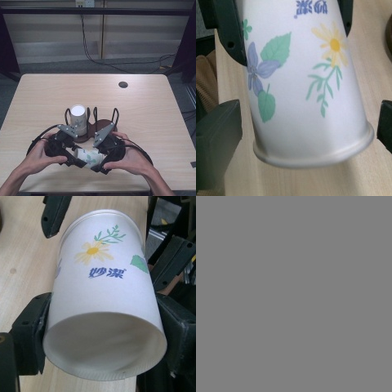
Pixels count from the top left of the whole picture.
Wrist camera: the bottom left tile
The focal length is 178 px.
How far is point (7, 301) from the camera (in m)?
0.163
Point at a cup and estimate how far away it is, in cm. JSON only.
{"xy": [105, 297], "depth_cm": 6.2}
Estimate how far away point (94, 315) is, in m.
0.060
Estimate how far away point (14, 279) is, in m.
0.173
